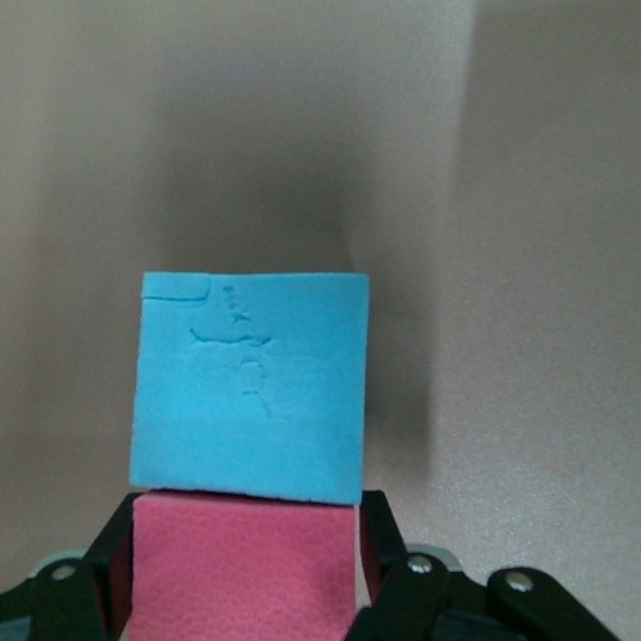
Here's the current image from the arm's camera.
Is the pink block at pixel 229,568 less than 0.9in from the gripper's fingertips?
no
